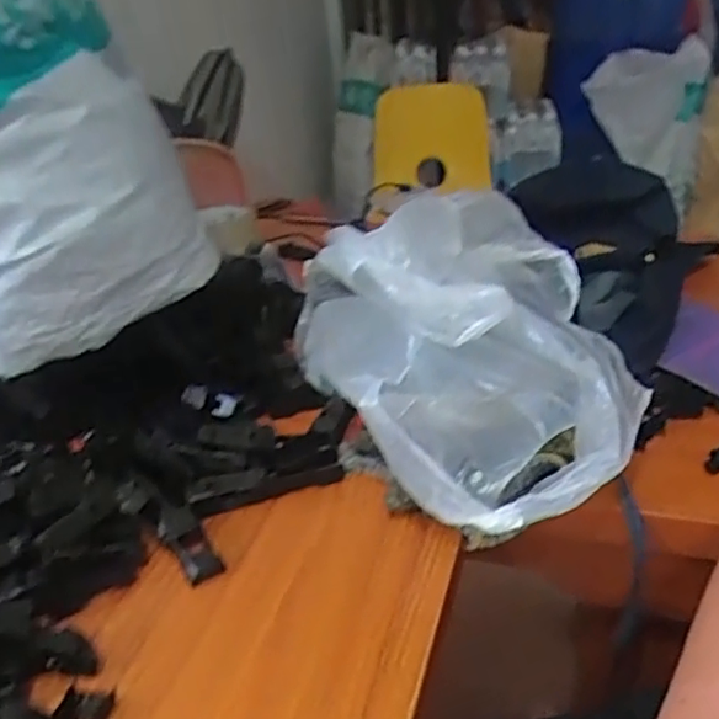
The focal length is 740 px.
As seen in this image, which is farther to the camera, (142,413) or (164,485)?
(142,413)

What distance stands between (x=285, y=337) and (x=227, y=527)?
0.887 feet

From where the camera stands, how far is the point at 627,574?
53.5 cm

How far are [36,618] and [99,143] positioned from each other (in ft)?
1.041

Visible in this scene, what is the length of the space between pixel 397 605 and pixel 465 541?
0.064 meters

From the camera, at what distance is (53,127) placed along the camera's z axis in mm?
499

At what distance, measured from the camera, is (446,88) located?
2.535 meters

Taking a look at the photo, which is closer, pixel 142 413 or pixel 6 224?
pixel 6 224

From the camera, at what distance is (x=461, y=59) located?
2.740 metres

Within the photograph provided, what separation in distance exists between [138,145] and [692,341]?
47.6cm

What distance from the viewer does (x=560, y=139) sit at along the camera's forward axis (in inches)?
108.34

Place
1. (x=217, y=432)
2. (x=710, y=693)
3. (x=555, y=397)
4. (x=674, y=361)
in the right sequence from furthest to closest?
(x=674, y=361)
(x=217, y=432)
(x=555, y=397)
(x=710, y=693)

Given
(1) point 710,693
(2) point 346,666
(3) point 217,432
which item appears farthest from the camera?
(3) point 217,432

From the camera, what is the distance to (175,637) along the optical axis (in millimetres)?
414

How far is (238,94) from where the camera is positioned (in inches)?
88.52

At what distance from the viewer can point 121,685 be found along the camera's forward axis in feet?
1.276

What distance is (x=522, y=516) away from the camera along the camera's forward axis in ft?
1.413

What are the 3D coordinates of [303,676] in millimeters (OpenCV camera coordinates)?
(-29, 166, 387)

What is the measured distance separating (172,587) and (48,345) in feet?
0.659

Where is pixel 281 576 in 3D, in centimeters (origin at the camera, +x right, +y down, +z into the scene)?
(-4.7, 13.1, 44.4)

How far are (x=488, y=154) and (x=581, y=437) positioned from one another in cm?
242.4

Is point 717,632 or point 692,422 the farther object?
point 692,422

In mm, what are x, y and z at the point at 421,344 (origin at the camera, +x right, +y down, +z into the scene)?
(41, -10, 490)
